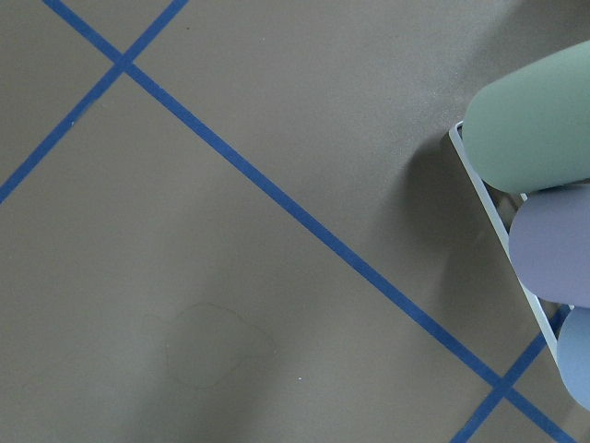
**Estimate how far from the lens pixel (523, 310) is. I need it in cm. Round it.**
33 centimeters.

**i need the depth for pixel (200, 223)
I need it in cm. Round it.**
34 centimeters.

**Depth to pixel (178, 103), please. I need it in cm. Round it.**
35 centimeters.

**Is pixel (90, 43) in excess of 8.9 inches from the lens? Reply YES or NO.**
YES.

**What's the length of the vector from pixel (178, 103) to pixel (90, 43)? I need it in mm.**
90 millimeters.

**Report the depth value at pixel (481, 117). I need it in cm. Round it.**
26 centimeters.

